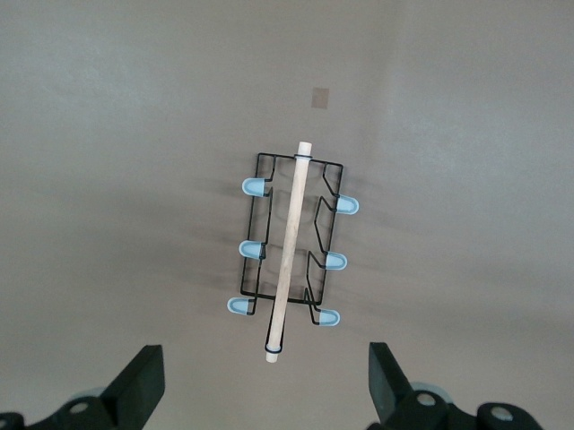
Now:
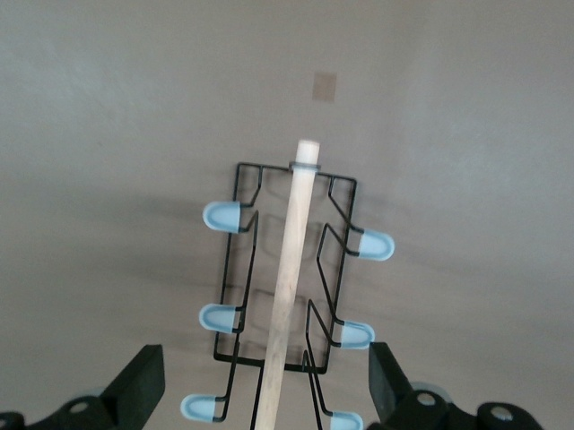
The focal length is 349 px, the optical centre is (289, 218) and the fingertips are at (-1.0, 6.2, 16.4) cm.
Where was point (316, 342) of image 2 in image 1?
[314, 283]
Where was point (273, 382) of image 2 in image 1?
[282, 300]
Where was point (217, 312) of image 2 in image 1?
[250, 245]
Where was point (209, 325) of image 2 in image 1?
[244, 253]
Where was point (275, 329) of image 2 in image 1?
[284, 267]
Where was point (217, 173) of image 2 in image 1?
[243, 160]
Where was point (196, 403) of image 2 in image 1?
[237, 302]
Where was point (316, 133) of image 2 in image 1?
[314, 131]
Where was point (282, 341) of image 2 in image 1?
[288, 273]
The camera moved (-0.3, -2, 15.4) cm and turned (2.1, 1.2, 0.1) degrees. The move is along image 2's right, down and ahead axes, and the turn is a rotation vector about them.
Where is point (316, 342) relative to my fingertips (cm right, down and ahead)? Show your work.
Match in image 1: (314, 283)
Lens distortion: small
Without the rotation = (314, 283) rotated by (-2.1, -1.2, -0.1) degrees = (307, 296)
Shift in y = 296 - 342 = -46 px
Pixels from centre = 296 - 218 = 78 px
Depth = (focal length * move down - pixels from centre * move ahead) / shift = (349 * (-2) - 78 * 15.4) / (-46) = (-698 - 1201.2) / (-46) = -1899.2 / (-46) = 41.3 cm
Right of the camera = (x - centre x) * depth / focal length = (316 - 289) * 41.3 / 349 = 3.2 cm
Down from the camera = (y - centre y) * depth / focal length = (342 - 218) * 41.3 / 349 = 14.7 cm
From the fingertips = (right, down, depth) - fingertips = (3.2, 14.7, 41.3) - (-1.0, 6.2, 16.4) = (4.2, 8.5, 24.9) cm
Between the fingers? no
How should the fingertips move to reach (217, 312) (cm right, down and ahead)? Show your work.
Match in image 1: (250, 245)
Lens distortion: small
Without the rotation = (250, 245) rotated by (-2.1, -1.2, -0.1) degrees = (242, 258)
Shift in y = 258 - 312 = -54 px
Pixels from centre = 258 - 218 = 40 px
Depth = (focal length * move down - pixels from centre * move ahead) / shift = (349 * (-2) - 40 * 15.4) / (-54) = (-698 - 616) / (-54) = -1314 / (-54) = 24.3 cm
Right of the camera = (x - centre x) * depth / focal length = (217 - 289) * 24.3 / 349 = -5.0 cm
Down from the camera = (y - centre y) * depth / focal length = (312 - 218) * 24.3 / 349 = 6.5 cm
From the fingertips = (right, down, depth) - fingertips = (-5.0, 6.5, 24.3) - (-1.0, 6.2, 16.4) = (-4.0, 0.3, 7.9) cm
Between the fingers? no
